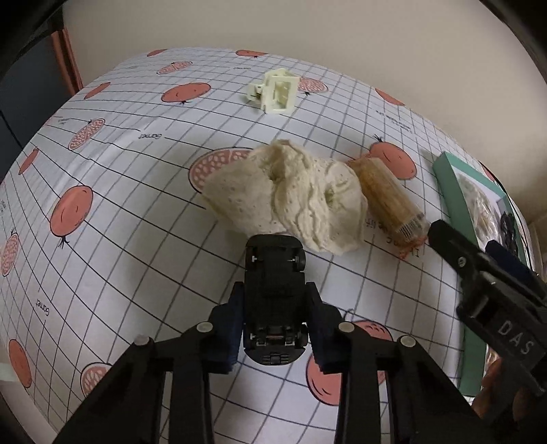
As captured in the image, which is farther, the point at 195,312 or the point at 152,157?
the point at 152,157

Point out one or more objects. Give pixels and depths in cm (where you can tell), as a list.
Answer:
- cream lace scrunchie (294, 198)
- black toy car (274, 290): 10.2 cm
- tablecloth (120, 191): 15.0 cm
- orange fringe (390, 202): 14.4 cm

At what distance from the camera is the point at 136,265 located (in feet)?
0.419

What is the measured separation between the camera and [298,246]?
11.3 centimetres

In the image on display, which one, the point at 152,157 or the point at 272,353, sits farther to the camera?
the point at 152,157

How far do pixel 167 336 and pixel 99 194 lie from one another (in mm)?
147

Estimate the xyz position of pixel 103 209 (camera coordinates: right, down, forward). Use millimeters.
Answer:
(-150, -23, 142)

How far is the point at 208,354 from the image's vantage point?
0.217 feet

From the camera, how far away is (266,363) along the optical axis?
0.341 ft

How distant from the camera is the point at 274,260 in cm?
10.9

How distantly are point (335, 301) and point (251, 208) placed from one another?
8.2cm

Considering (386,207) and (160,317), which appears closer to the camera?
(160,317)

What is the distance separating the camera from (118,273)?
0.404 feet

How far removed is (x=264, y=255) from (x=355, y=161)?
0.390 ft

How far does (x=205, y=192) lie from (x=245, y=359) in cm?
10.6

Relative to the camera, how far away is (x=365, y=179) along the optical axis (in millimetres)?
156

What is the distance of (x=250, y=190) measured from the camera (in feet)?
0.383

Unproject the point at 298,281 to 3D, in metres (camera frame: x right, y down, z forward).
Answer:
(0.013, 0.024, 0.105)
